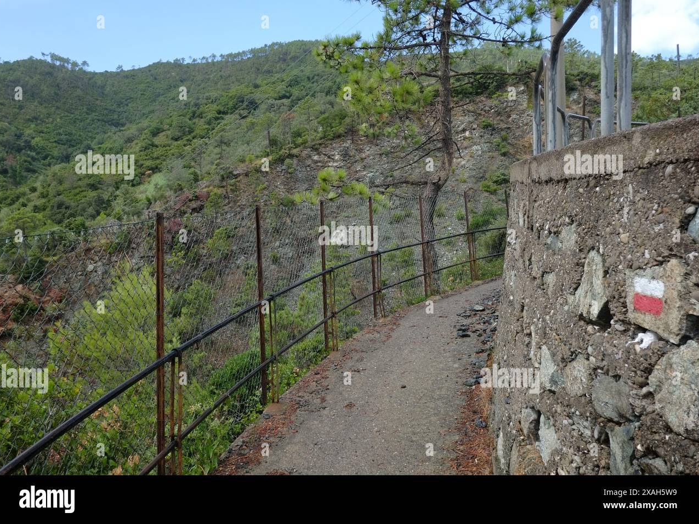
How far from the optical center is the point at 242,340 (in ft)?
22.0

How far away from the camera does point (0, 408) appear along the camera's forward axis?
336cm

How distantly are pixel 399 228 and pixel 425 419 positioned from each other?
8007mm

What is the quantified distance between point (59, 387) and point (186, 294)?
2.10 meters

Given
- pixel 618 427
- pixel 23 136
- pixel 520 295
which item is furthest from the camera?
pixel 23 136

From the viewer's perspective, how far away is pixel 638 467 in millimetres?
1703

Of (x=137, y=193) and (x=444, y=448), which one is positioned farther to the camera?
(x=137, y=193)

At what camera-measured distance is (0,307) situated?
8.74ft

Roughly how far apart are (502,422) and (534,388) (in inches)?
40.7

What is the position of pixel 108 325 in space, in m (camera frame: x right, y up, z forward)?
(-1.92, -0.51, 4.00)

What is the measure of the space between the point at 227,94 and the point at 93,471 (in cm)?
4577

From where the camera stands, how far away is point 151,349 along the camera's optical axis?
4671mm

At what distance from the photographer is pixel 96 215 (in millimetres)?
26386

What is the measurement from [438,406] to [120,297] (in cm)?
328

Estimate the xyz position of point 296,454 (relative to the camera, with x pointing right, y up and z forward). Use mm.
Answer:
(-483, -1747, 4561)

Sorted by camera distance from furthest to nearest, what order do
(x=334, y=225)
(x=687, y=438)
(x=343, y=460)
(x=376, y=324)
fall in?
(x=334, y=225) → (x=376, y=324) → (x=343, y=460) → (x=687, y=438)

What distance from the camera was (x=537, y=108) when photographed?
431 centimetres

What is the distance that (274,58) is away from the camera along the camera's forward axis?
192 ft

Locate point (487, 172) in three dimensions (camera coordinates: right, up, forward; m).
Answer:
(6.30, 4.10, 23.00)

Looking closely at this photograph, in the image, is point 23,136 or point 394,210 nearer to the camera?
point 394,210

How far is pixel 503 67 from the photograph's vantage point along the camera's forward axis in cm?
2461

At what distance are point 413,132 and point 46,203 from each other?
24.4 metres

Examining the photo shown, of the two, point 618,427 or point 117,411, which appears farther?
point 117,411
